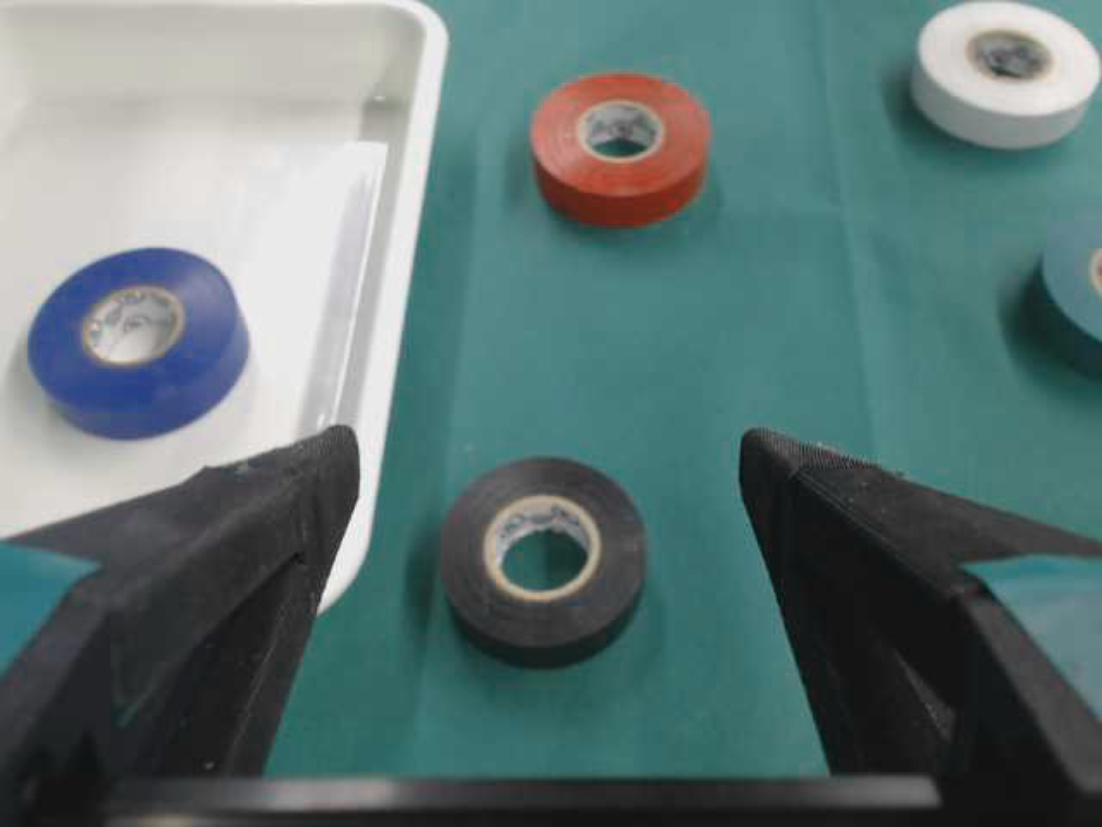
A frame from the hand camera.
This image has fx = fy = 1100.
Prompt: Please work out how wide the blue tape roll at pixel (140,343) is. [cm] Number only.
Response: 7.3

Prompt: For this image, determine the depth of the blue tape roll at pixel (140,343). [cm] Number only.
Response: 41.7

